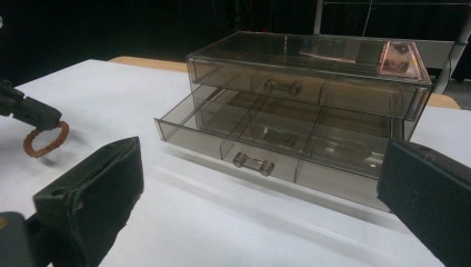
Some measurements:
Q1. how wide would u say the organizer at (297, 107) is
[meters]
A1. Maybe 0.232 m.

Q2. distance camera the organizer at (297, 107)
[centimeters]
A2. It's 25.6 cm away.

